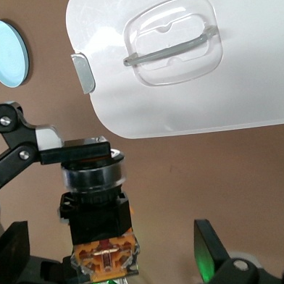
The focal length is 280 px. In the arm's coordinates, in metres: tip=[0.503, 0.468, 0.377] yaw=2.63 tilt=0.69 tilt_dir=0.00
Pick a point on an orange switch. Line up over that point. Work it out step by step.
Orange switch: pixel (103, 256)
Spot straight below the gripper: (111, 225)
Gap right in the image: about 0.008 m, ignoring height (the point only appears left of the landing spot because of the viewpoint)
Gap up in the image: about -0.002 m
Image right, in the arm's axes = (cos(yaw), sin(yaw)) = (cos(2.63), sin(2.63)) = (-0.872, 0.490)
Image up, in the arm's axes = (-sin(yaw), cos(yaw)) = (-0.490, -0.872)
Move = gap right * image right + gap up * image up = 0.008 * (-0.872, 0.490) + (-0.002) * (-0.490, -0.872) = (-0.006, 0.006) m
Goal = tip + move = (0.503, 0.468) + (-0.006, 0.006) = (0.497, 0.474) m
Length of the move = sqrt((-0.006)^2 + 0.006^2) = 0.008 m
Already lined up (within 0.02 m)? 0.008 < 0.02, so yes
